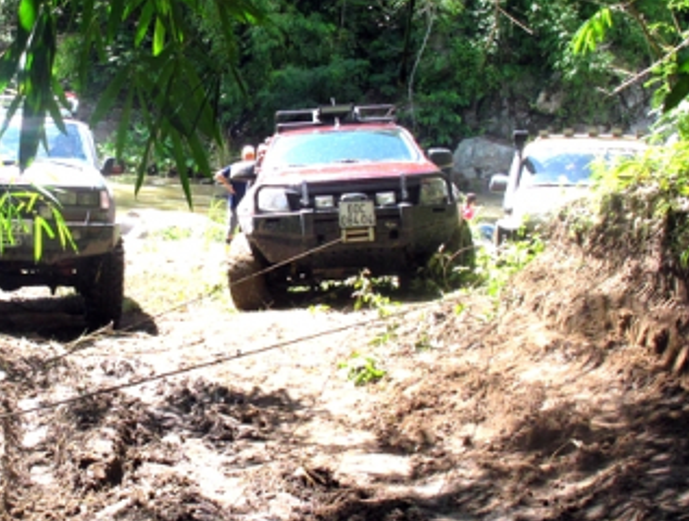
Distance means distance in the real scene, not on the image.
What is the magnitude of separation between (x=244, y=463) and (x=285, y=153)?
20.1 feet

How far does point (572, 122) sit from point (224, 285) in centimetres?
1819

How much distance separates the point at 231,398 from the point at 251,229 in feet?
11.3

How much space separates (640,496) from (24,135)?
3.03 metres

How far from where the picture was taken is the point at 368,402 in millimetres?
7428

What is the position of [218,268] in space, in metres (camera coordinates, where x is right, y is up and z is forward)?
(-1.35, -0.08, 13.51)

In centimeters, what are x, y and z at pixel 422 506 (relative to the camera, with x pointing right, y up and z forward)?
(32, -103, 535)

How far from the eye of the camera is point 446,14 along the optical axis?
22589 millimetres

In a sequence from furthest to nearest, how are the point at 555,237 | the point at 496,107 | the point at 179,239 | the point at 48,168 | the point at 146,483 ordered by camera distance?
the point at 496,107 > the point at 179,239 > the point at 48,168 > the point at 555,237 > the point at 146,483

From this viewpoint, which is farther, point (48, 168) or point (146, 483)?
point (48, 168)

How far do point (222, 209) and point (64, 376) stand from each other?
9.41m

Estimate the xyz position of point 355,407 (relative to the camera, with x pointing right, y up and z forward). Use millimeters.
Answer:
(58, -850, 7365)

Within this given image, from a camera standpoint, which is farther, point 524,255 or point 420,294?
point 420,294

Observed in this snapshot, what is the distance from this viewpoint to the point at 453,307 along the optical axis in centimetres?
899

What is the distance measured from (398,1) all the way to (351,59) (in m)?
2.10

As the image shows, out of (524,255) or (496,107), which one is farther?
(496,107)

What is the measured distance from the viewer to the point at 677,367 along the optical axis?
5.86m

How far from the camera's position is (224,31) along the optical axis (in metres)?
3.36

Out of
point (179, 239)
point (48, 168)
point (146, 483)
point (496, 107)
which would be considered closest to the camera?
point (146, 483)

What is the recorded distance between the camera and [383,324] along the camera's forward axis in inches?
353

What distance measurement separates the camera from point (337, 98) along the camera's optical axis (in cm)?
2432

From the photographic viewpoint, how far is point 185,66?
10.4 ft

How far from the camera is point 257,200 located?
1085 cm
